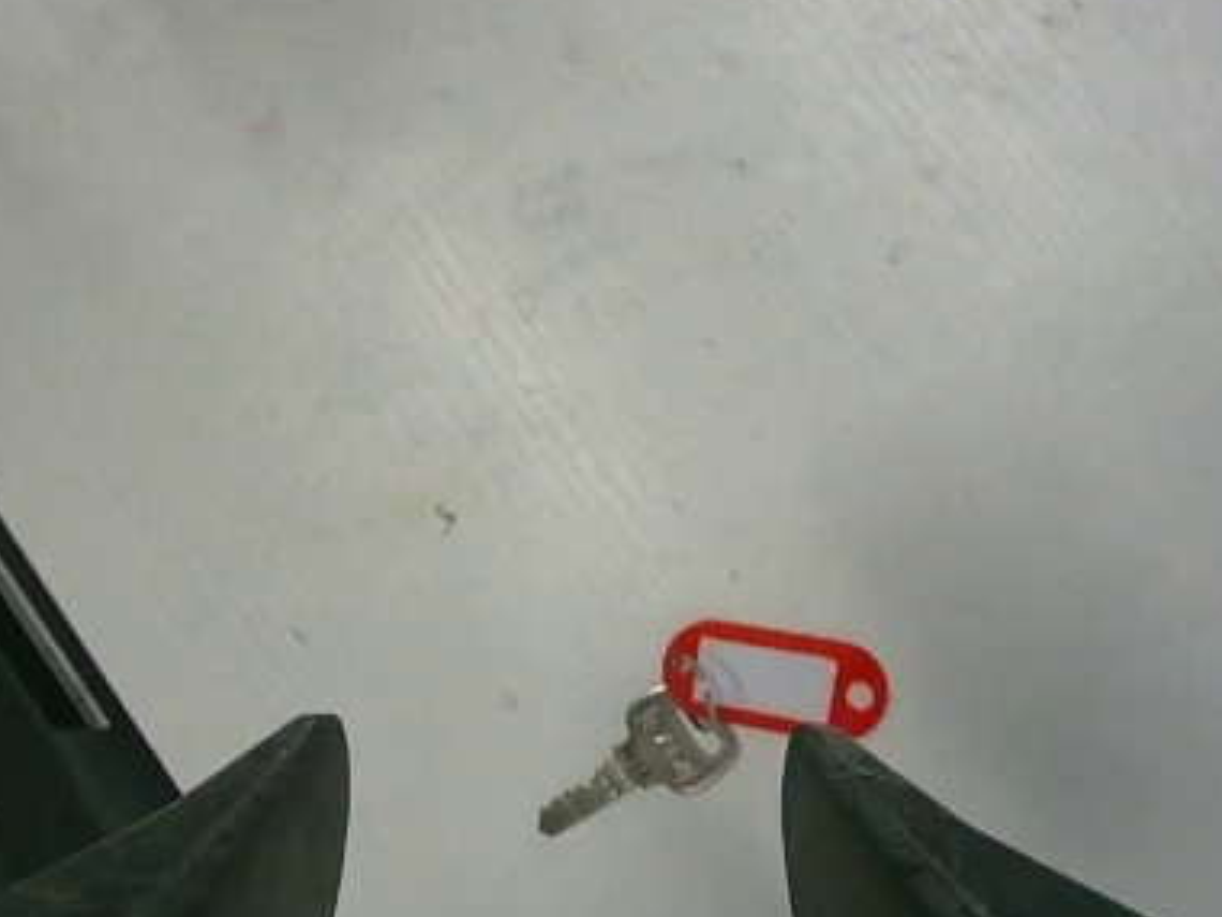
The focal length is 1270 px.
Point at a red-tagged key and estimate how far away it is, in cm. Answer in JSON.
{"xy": [770, 677], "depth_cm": 27.8}
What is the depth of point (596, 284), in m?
0.278
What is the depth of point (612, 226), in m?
0.275
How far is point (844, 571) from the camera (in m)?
0.271
